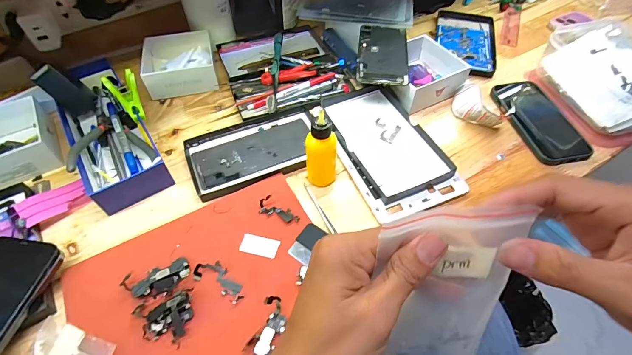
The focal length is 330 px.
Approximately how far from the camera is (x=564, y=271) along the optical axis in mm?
178

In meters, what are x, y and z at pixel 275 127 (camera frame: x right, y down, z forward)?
(-0.056, -0.069, 0.458)

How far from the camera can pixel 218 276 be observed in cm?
32.9

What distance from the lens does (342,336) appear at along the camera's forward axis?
178 mm

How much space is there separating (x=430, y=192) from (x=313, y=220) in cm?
14.6

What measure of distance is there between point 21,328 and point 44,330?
0.02m

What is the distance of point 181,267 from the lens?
324 millimetres

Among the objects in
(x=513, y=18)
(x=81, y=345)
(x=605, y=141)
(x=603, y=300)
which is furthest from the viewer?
(x=513, y=18)

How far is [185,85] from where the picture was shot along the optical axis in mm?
487

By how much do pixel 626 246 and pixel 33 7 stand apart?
25.12 inches

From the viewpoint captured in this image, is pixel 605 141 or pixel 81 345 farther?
pixel 605 141

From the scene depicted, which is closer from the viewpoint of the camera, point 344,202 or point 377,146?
point 344,202

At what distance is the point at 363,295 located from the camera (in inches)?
7.21

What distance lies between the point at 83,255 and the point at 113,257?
41mm

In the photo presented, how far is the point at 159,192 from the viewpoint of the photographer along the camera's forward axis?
398 millimetres

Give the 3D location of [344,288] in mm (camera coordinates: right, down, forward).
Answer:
(16, 62, 184)

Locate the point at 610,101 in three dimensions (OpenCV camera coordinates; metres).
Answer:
(0.390, -0.100, 0.436)

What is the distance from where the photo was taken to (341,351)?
178 millimetres

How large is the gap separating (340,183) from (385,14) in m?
0.30

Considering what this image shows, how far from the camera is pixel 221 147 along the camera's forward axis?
437mm

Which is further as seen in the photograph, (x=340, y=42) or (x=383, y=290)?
(x=340, y=42)

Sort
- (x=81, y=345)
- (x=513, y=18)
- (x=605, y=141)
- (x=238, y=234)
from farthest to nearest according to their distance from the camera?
(x=513, y=18), (x=605, y=141), (x=238, y=234), (x=81, y=345)

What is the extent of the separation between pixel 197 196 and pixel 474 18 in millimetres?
573
